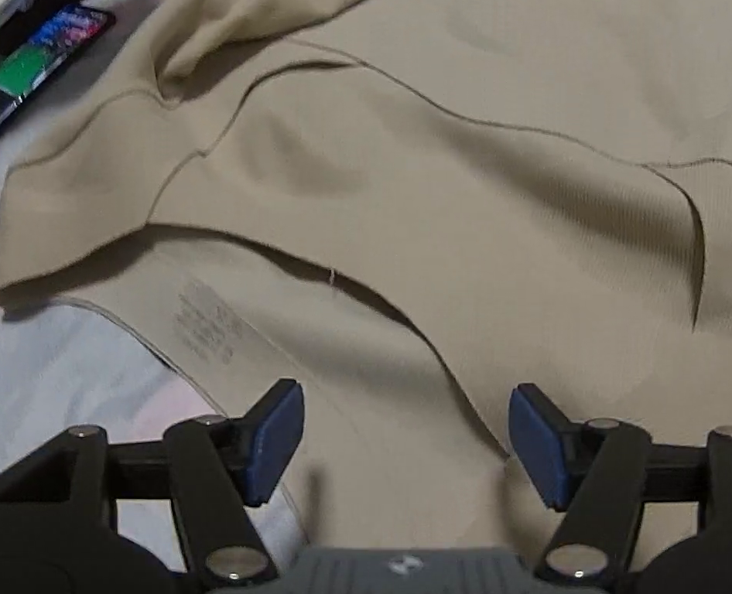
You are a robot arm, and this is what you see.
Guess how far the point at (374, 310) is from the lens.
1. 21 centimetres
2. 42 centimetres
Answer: 1
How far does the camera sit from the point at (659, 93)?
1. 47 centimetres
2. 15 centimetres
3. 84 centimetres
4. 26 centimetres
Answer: 4
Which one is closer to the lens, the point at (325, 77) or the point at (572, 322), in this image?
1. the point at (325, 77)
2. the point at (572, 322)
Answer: 2
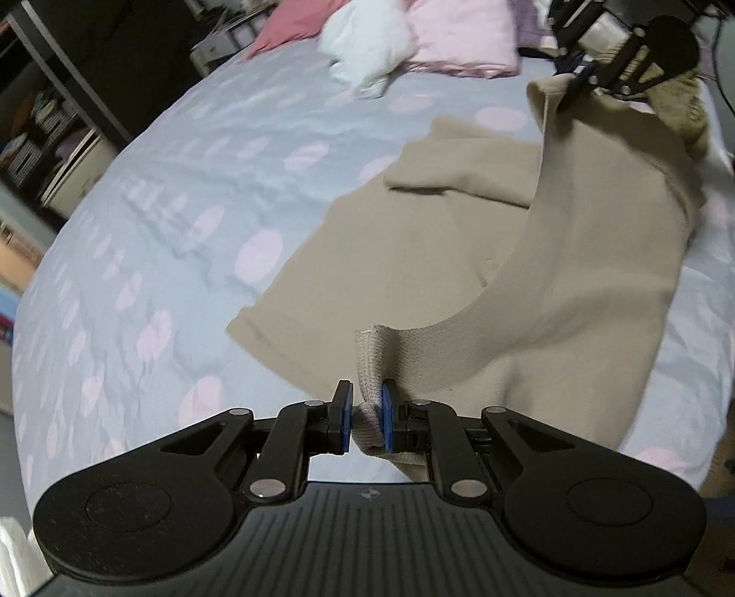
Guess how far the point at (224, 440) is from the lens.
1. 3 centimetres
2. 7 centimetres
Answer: 2
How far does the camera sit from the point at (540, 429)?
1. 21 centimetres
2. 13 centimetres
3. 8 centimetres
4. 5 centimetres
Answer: 3
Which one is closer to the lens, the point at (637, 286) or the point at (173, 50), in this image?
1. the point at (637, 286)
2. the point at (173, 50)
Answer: 1
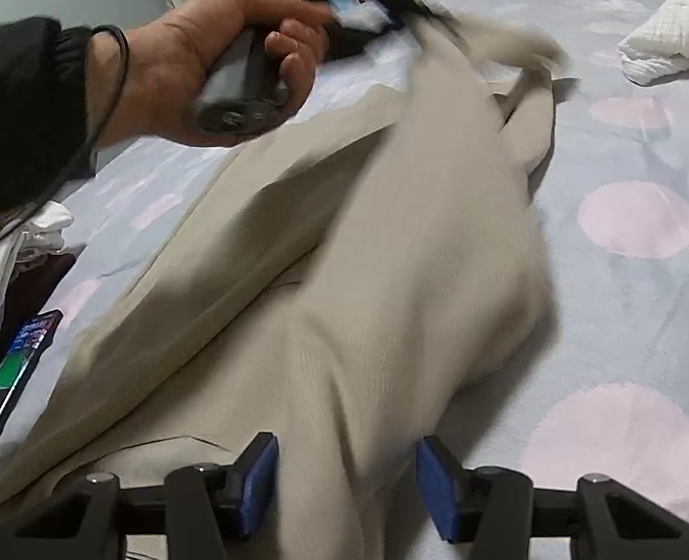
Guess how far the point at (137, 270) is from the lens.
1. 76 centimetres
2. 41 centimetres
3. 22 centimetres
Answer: 2
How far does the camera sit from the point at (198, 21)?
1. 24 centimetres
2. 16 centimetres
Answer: 1
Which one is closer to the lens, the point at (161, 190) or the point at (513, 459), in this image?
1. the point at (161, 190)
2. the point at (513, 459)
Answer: 2
